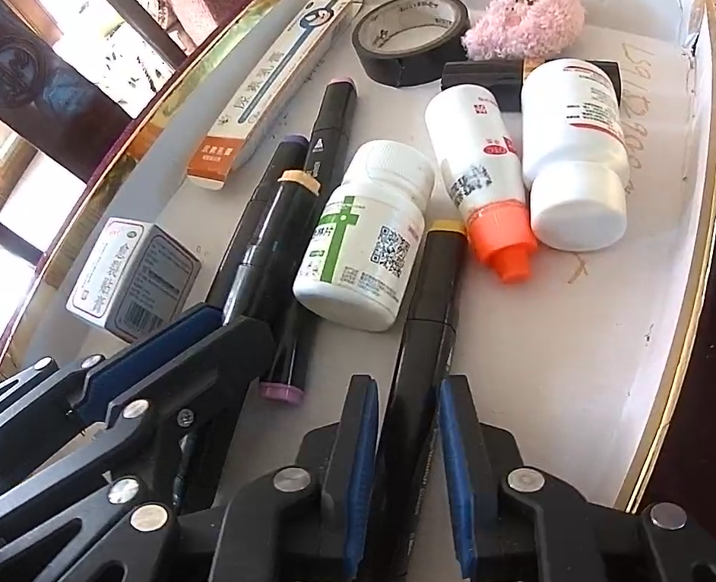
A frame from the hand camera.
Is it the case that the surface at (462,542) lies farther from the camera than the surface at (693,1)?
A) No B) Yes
A) No
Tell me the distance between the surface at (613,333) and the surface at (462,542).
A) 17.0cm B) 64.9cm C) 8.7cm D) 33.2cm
C) 8.7cm
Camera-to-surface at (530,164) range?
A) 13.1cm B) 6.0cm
A) 13.1cm
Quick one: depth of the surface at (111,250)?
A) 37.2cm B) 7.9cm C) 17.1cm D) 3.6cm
C) 17.1cm
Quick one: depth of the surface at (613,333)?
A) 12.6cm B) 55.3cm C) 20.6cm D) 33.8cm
A) 12.6cm
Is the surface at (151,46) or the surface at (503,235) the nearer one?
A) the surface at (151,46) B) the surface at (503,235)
B) the surface at (503,235)
